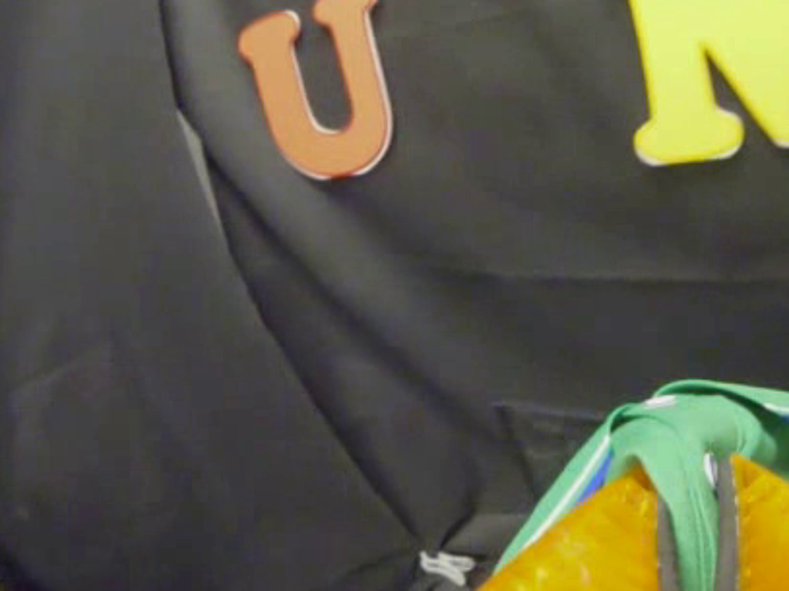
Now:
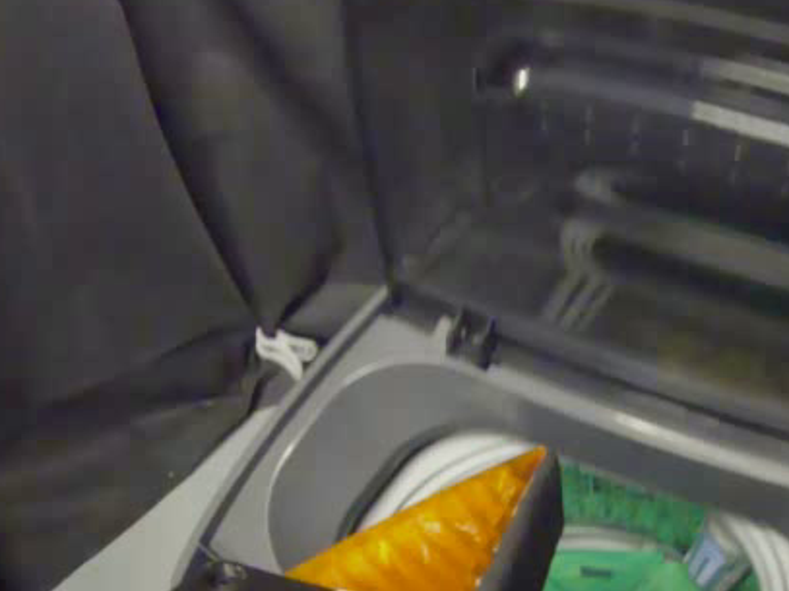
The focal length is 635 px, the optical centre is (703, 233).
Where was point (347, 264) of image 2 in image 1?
[492, 499]
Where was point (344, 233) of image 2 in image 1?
[484, 478]
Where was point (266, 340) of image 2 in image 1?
[430, 559]
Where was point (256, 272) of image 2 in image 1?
[417, 511]
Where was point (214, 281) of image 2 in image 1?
[382, 520]
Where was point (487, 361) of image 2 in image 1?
hidden
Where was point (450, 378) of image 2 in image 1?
hidden
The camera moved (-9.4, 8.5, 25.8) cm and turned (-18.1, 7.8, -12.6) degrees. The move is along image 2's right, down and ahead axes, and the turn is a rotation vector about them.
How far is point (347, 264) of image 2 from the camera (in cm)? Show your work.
Match in image 1: (492, 499)
Lens distortion: too large to triangulate
Depth by eye: about 98.1 cm
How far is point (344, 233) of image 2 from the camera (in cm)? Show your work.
Match in image 1: (484, 478)
Lens distortion: too large to triangulate
Depth by eye: about 92.7 cm
